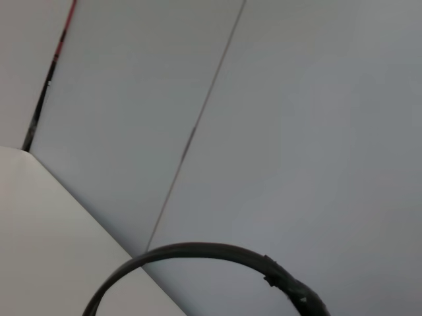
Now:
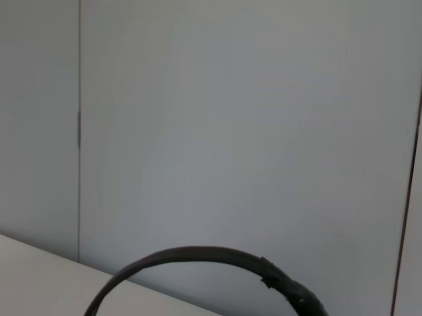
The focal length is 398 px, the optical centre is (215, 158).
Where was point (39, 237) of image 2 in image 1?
[115, 225]
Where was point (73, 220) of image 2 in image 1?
[150, 224]
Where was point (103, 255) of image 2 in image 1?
[164, 269]
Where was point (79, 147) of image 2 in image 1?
[182, 160]
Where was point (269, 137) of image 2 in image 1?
[381, 234]
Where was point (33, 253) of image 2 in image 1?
[105, 240]
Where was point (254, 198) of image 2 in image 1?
[339, 289]
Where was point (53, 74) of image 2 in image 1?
[185, 85]
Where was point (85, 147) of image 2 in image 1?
[187, 162]
